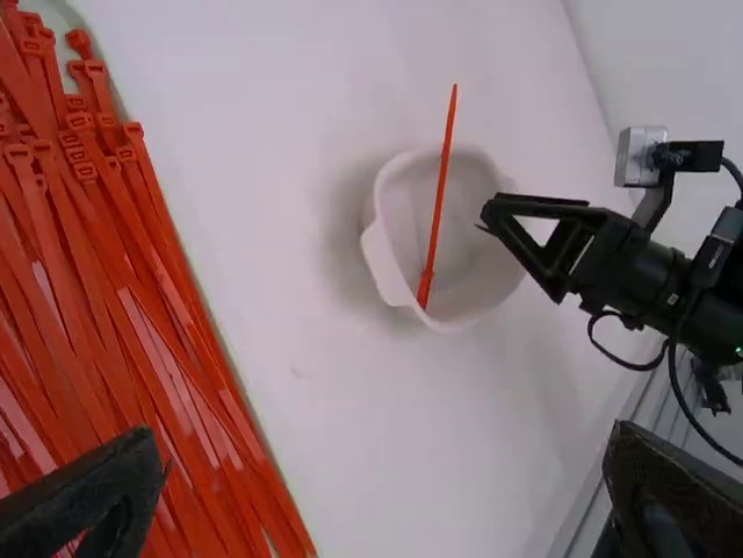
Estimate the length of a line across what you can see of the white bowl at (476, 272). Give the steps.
Actual span ≈ 15.5 cm
Edges: (428, 148), (453, 329)
Apparent span = √((453 - 428)² + (329 - 148)²) = 183 px
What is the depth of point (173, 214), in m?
0.263
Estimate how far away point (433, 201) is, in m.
0.430
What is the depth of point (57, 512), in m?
0.065
